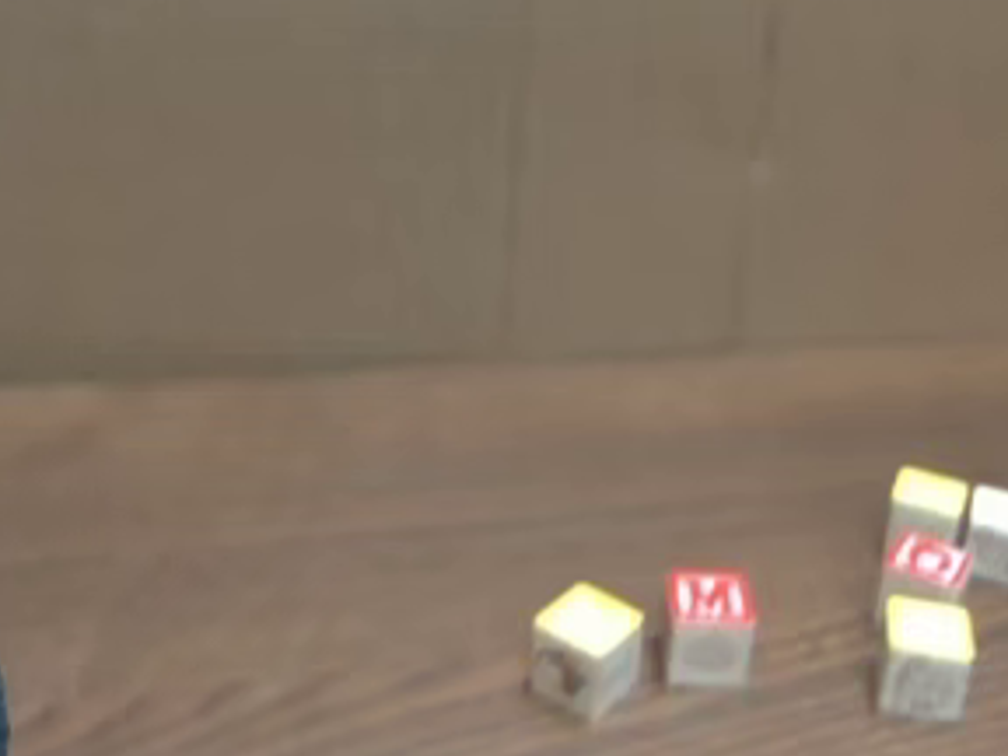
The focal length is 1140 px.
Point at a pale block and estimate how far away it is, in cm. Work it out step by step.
Position in the image: (586, 666)
Edges: (559, 703), (613, 597)
Size in pixels = √((613 − 559)² + (703 − 597)²) = 119 px
True size ≈ 4.2 cm
Depth = focal length × true size / size in pixels = 1140 × 4.2 / 119 = 40.2 cm
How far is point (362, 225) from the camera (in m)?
0.634
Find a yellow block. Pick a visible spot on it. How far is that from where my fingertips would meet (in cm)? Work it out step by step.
Where the fingertips would meet: at (567, 692), depth ≈ 9.5 cm
Yellow block: at (929, 624), depth ≈ 42.5 cm
Forward = object depth − fingertip depth = 42.5 − 9.5 = 33.0 cm
Right of the fingertips ≈ 13.2 cm
Down from the fingertips ≈ 9.2 cm
Total distance = √(forward² + right² + down²) = √(33.0² + 13.2² + 9.2²) = 36.7 cm
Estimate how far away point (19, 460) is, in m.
0.540
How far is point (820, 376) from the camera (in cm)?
68.6
